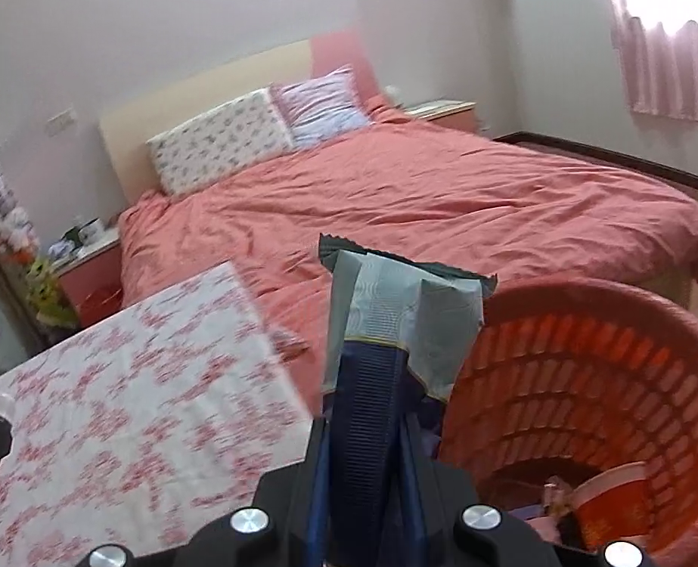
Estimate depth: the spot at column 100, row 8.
Roughly 1.88 m.
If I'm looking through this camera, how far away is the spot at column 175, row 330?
Close to 0.47 m.
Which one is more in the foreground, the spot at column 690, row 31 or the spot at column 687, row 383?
Pretty sure it's the spot at column 687, row 383.
